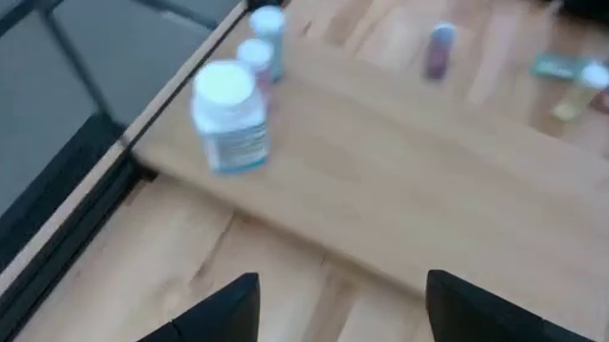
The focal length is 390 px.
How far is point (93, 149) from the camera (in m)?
0.68
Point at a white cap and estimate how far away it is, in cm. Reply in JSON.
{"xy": [256, 50], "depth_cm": 30.0}
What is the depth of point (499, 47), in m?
0.48
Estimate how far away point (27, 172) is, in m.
1.28
